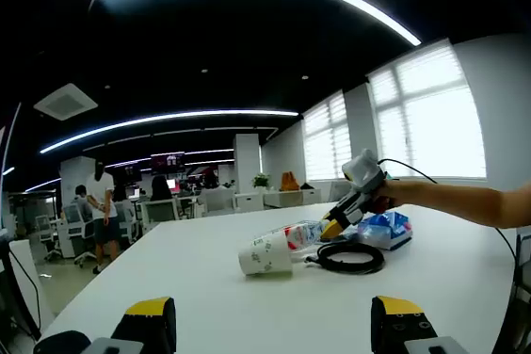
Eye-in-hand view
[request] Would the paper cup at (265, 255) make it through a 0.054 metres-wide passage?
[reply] No.
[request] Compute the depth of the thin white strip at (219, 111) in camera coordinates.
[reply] 4.23 metres.
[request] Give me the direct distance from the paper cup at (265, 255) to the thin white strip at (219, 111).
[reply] 4.76 metres.
